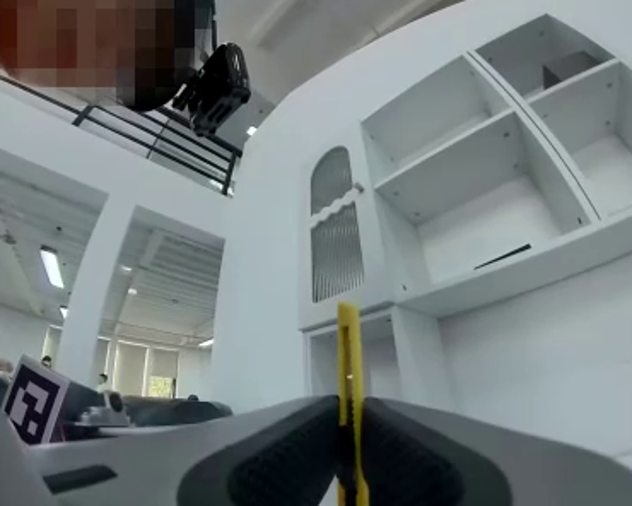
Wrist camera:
I need to know if point (421, 248) is closer than 3 ft to the camera. (yes/no)
yes
I need to know if point (154, 279) is closer than 20 ft to the camera. (yes/no)
yes
I need to know if point (178, 187) is closer than 5 ft to the camera. (yes/no)
no
I need to know if point (159, 361) is closer than 9 ft to the camera. (yes/no)
no
I need to know if point (552, 163) is closer than 0.7 ft to the camera. (yes/no)
no
